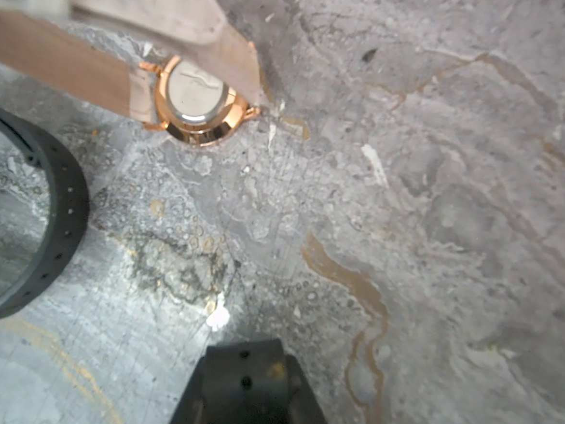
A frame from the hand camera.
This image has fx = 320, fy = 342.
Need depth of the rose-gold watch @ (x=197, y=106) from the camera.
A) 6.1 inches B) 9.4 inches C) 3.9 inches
C
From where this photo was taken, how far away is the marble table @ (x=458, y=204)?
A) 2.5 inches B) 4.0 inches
B
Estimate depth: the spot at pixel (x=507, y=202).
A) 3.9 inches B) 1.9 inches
A
